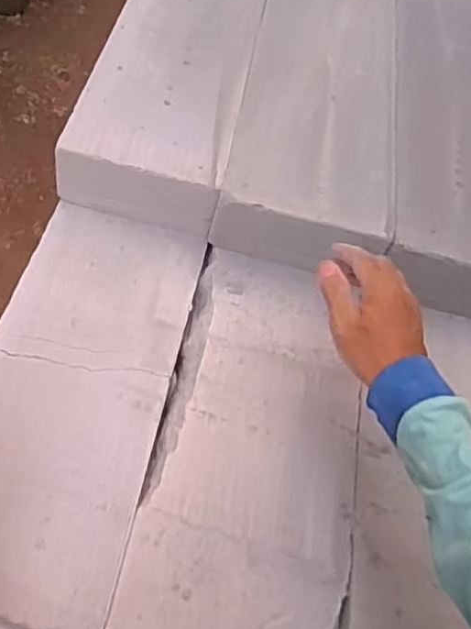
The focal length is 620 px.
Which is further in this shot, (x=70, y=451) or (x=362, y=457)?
(x=362, y=457)

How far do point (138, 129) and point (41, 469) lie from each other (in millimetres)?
387

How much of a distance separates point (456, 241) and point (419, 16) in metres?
0.419

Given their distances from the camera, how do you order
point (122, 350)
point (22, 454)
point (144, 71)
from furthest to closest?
point (144, 71)
point (122, 350)
point (22, 454)

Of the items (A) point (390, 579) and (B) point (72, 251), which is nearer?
(A) point (390, 579)

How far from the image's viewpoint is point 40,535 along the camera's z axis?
0.584 m

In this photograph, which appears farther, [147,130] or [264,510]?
[147,130]

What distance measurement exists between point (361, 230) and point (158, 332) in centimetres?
25.1

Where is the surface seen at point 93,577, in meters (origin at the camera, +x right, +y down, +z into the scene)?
(-0.128, 0.221, 0.581)

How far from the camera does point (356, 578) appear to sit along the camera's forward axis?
632 mm

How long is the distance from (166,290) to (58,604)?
0.322 metres

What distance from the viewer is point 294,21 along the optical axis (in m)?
0.849

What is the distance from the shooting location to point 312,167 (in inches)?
29.07

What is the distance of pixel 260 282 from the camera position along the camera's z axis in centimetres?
77.1

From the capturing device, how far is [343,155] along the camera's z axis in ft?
2.485

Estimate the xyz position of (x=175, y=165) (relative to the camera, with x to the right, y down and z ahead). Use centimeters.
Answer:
(-7.0, -17.4, 69.4)

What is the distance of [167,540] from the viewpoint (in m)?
0.607

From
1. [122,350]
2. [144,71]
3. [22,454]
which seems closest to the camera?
[22,454]

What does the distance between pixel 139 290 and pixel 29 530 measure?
271 millimetres

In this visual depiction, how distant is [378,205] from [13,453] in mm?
474

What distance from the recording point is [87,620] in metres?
0.567

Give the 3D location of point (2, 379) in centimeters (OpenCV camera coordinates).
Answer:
(-23.9, 6.3, 63.1)

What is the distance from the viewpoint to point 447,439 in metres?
0.481
